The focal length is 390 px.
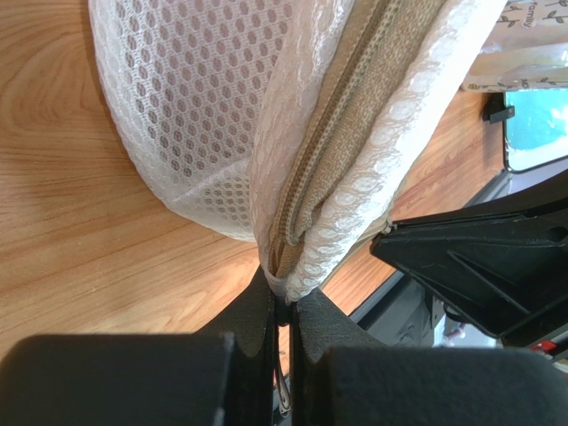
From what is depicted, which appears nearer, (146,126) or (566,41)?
(146,126)

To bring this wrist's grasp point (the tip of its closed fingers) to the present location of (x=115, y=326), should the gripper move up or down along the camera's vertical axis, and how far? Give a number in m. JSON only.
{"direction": "down", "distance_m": 0.023}

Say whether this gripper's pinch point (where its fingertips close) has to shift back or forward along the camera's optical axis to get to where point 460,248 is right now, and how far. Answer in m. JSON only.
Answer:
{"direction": "forward", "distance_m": 0.037}

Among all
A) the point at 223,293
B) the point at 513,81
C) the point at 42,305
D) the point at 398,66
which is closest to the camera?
the point at 398,66

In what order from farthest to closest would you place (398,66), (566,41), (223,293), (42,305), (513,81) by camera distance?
1. (513,81)
2. (566,41)
3. (223,293)
4. (42,305)
5. (398,66)

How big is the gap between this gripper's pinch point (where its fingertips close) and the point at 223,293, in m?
0.050

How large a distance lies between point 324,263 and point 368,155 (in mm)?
29

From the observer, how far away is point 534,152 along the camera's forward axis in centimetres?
50.2

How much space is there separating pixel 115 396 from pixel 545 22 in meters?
0.406

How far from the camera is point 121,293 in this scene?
0.144 m

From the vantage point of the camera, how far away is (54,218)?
122mm

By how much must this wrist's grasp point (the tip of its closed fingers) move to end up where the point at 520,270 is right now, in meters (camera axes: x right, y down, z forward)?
(0.114, 0.007, 0.033)

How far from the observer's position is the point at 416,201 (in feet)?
1.174

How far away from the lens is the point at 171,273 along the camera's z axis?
0.160 metres

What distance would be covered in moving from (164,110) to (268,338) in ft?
0.309

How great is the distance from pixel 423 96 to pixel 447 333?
0.478 meters

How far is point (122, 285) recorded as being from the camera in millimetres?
144

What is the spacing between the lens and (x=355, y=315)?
11.81 inches

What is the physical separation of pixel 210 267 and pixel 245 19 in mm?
103

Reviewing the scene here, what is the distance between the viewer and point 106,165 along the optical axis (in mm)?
133

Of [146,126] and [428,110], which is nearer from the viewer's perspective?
[428,110]

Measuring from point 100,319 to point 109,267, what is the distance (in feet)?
0.064

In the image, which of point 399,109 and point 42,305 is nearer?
point 399,109

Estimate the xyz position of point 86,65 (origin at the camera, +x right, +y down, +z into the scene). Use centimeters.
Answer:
(-6.4, -4.7, 12.3)

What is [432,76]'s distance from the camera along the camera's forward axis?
7.5 cm

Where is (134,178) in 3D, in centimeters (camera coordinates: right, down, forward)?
(-5.5, -1.3, 14.1)

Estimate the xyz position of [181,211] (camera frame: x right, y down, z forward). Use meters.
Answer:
(-0.040, -0.001, 0.152)
